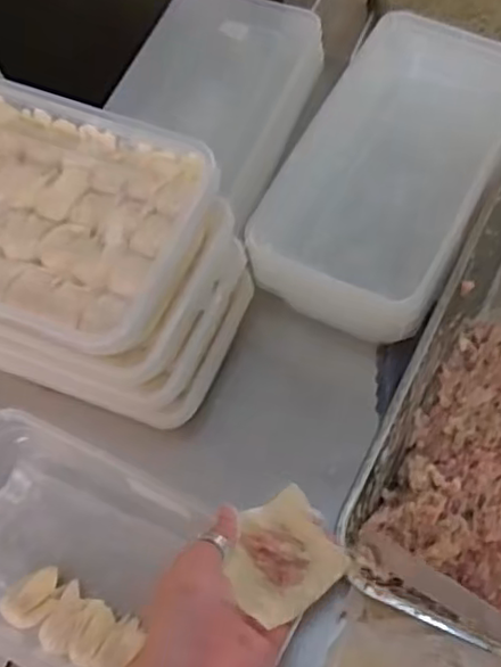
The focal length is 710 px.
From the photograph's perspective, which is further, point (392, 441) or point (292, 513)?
point (392, 441)

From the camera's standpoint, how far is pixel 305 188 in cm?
72.5

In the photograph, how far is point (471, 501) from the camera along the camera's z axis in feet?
1.845

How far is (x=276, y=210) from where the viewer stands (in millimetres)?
708

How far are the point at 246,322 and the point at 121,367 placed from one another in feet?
0.610

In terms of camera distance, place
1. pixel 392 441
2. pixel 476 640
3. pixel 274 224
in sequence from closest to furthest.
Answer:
pixel 476 640 → pixel 392 441 → pixel 274 224

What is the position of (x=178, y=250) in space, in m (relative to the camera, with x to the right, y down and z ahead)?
(-0.047, -0.056, 0.525)

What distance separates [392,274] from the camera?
684 mm

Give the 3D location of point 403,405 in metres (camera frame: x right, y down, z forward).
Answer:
(0.132, 0.062, 0.586)

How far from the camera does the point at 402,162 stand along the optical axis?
2.448 feet

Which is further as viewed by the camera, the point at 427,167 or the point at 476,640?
the point at 427,167

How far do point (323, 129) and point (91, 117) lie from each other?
254mm

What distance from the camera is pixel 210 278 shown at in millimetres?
591

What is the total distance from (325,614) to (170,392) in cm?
22.9

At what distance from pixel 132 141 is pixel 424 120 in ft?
1.096

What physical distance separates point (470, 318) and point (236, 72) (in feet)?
1.283

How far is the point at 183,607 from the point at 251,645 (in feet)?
0.200

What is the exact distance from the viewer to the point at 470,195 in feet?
2.105

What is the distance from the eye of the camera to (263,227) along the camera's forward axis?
2.271ft

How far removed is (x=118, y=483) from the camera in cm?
64.6

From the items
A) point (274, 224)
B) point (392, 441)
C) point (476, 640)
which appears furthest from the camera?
point (274, 224)

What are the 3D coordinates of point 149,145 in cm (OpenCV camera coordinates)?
(-7.0, -13.7, 56.5)
